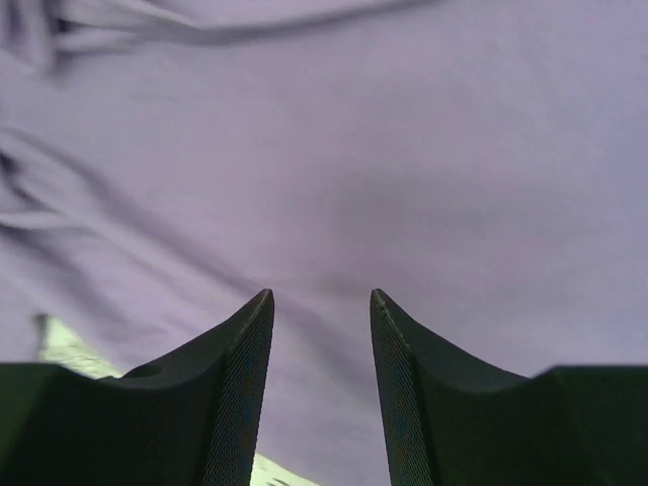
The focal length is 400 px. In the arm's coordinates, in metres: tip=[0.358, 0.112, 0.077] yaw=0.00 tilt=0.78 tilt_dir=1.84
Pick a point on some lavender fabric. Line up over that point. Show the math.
Lavender fabric: at (443, 152)
Spot straight below the gripper: (354, 267)
Gap right in the image ≈ 0.044 m
Gap up in the image ≈ 0.060 m
Image right, in the arm's axes = (cos(yaw), sin(yaw)) = (cos(0.00), sin(0.00)) = (1.000, 0.000)
Image up, in the arm's axes = (-sin(yaw), cos(yaw)) = (0.000, 1.000)
Move = gap right * image right + gap up * image up = 0.044 * (1.000, 0.000) + 0.060 * (0.000, 1.000) = (0.044, 0.060) m
Target = tip + move = (0.358, 0.112) + (0.044, 0.060) = (0.402, 0.172) m
Length of the move = sqrt(0.044^2 + 0.060^2) = 0.074 m
Lined up before moving (within 0.02 m)? 0.074 >= 0.02, so no
